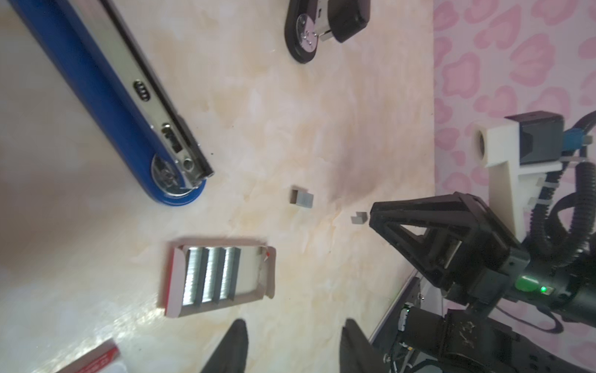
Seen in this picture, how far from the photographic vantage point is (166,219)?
0.148 m

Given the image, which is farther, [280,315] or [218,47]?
[280,315]

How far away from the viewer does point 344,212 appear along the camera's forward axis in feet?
0.989

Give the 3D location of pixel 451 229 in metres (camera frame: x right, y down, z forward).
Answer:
(0.127, 0.033, 0.207)

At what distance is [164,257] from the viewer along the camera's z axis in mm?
148

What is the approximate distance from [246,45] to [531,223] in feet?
0.863

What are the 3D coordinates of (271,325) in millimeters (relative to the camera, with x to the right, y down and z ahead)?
(-23, 115, 218)

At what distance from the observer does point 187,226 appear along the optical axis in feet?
0.520

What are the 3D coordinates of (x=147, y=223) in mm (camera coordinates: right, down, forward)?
(-87, 20, 140)

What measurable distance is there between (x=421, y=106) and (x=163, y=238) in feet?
1.694

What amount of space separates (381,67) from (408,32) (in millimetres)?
135

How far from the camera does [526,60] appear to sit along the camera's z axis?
50.8cm

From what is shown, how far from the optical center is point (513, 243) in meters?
0.185

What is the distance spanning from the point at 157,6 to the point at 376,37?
0.292 meters

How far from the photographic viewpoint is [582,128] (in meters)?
0.182

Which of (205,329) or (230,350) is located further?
(205,329)

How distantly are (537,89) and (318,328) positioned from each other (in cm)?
60.9

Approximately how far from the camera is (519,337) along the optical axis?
34.4 centimetres

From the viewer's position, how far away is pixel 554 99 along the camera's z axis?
0.497m

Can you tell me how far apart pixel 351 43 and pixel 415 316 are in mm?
407

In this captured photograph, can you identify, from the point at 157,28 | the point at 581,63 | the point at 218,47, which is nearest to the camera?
the point at 157,28

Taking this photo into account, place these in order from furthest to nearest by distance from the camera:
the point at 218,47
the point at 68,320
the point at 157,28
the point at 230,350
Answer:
1. the point at 218,47
2. the point at 157,28
3. the point at 68,320
4. the point at 230,350

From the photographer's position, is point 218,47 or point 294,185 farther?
point 294,185
